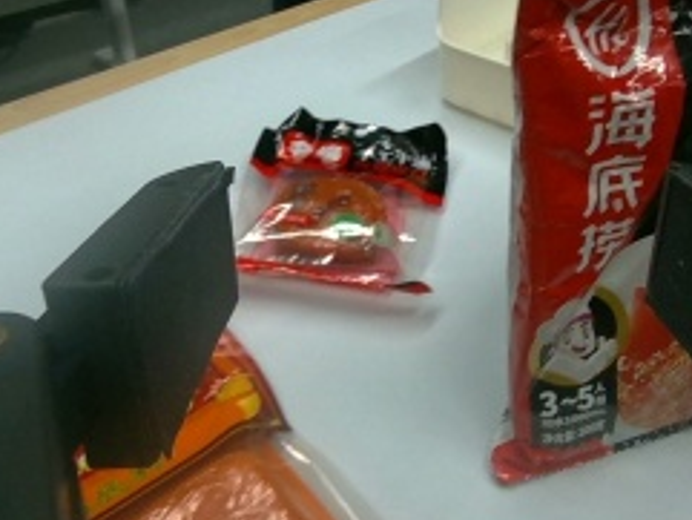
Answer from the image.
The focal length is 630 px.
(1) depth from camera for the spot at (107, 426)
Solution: Around 0.074 metres.
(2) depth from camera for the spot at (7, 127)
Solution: Around 0.446 metres.
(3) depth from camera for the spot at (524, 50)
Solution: Around 0.152 metres.
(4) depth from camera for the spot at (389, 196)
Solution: Around 0.345 metres.
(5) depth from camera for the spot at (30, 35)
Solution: Around 2.103 metres.
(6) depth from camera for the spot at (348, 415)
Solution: Around 0.259 metres.
